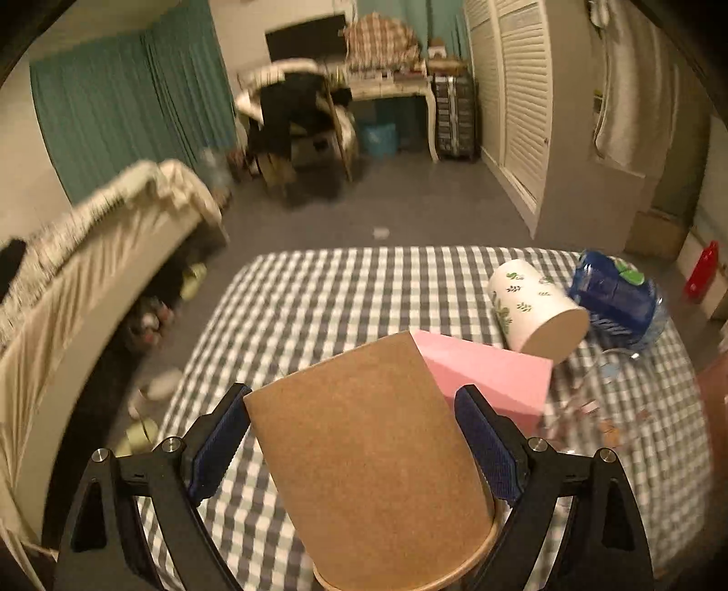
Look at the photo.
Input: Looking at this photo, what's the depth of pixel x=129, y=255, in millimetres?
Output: 856 mm from the camera.
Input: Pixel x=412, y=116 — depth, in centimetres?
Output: Somewhere near 190.3 cm.
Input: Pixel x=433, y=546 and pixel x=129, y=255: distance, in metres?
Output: The distance is about 1.266 m.
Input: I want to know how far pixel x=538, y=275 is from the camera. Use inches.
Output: The camera is 7.5 in from pixel x=538, y=275.
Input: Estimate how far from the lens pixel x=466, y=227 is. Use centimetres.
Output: Approximately 125.5 cm.
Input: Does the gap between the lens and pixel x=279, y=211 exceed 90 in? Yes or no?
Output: No
